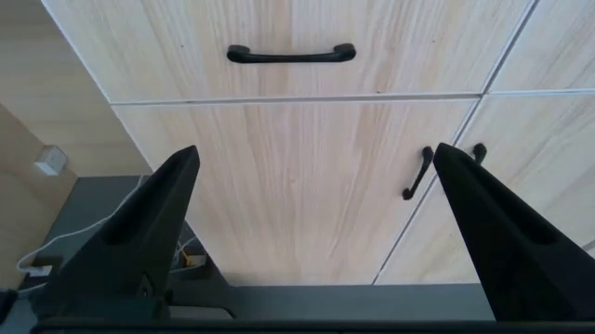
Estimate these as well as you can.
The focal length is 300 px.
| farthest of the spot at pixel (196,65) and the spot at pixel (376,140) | the spot at pixel (376,140) |
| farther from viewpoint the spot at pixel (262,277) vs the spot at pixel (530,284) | the spot at pixel (262,277) |
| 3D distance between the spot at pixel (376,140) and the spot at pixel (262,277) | 0.60 m |
